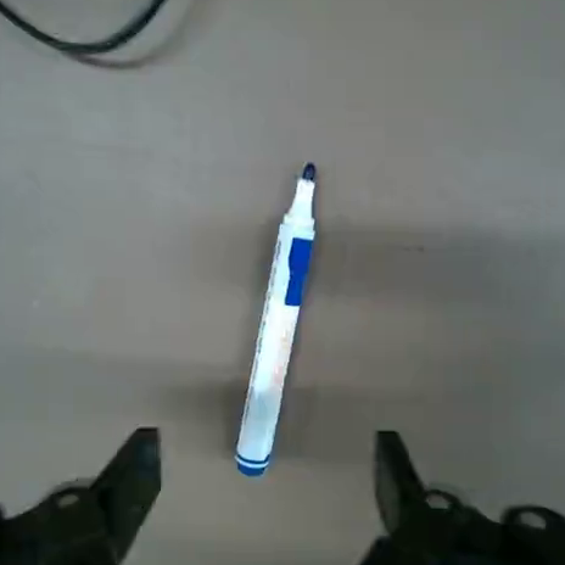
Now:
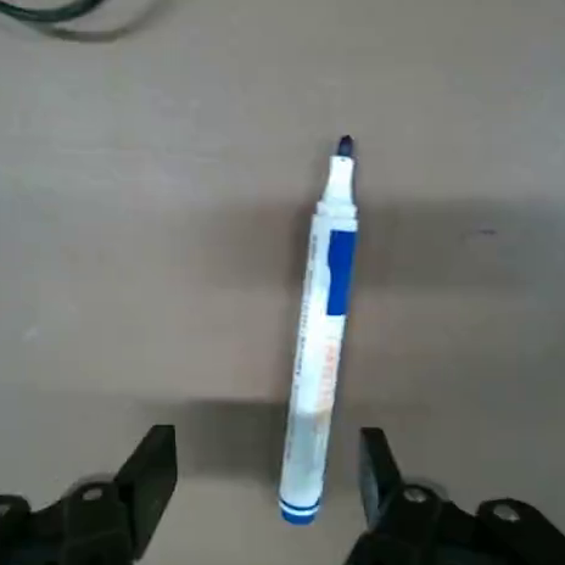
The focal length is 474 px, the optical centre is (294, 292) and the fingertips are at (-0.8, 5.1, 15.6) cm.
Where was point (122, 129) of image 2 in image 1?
[130, 141]
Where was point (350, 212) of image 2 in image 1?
[309, 224]
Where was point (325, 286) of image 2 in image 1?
[285, 282]
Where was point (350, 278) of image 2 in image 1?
[305, 276]
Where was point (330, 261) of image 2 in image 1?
[290, 262]
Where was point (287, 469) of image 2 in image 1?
[245, 431]
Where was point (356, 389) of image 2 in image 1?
[307, 370]
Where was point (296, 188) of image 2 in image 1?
[267, 203]
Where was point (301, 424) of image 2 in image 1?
[258, 395]
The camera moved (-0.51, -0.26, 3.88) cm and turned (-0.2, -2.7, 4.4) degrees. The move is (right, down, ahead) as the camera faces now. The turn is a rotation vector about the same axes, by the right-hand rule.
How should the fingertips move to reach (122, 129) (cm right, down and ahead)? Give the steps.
Same point in image 1: (130, 141)
Lens distortion: small
With the camera's turn undone = (130, 141) rotated by (0.2, 2.7, -4.4) degrees = (144, 154)
Disparity in y = 154 − 129 = 25 px
Pixels from centre = 154 − 292 = -138 px
Depth = (focal length × move down − pixels from centre × move ahead) ÷ disparity = (474 × (-0.26) − (-138) × 3.88) ÷ 25 = (-123.24 − (-535.44)) ÷ 25 = 412.2 ÷ 25 = 16.5 cm
Right of the camera = (x − centre x) × depth ÷ focal length = (122 − 294) × 16.5 ÷ 474 = -6.0 cm
Down from the camera = (y − centre y) × depth ÷ focal length = (129 − 292) × 16.5 ÷ 474 = -5.7 cm
Offset = (right, down, depth) − fingertips = (-6.0, -5.7, 16.5) − (-0.8, 5.1, 15.6) = (-5.2, -10.8, 0.9) cm
Between the fingers? no
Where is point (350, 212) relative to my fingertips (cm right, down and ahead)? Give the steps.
Same point in image 1: (309, 224)
Lens distortion: small
With the camera's turn undone = (309, 224) rotated by (0.2, 2.7, -4.4) degrees = (326, 220)
Disparity in x = 326 − 350 = -24 px
Pixels from centre = 326 − 294 = 32 px
Depth = (focal length × move right − pixels from centre × move ahead) ÷ disparity = (474 × (-0.51) − 32 × 3.88) ÷ (-24) = (-241.74 − 124.16) ÷ (-24) = -365.9 ÷ (-24) = 15.2 cm
Right of the camera = (x − centre x) × depth ÷ focal length = (350 − 294) × 15.2 ÷ 474 = 1.8 cm
Down from the camera = (y − centre y) × depth ÷ focal length = (212 − 292) × 15.2 ÷ 474 = -2.6 cm
Offset = (right, down, depth) − fingertips = (1.8, -2.6, 15.2) − (-0.8, 5.1, 15.6) = (2.6, -7.7, -0.4) cm
Between the fingers? no
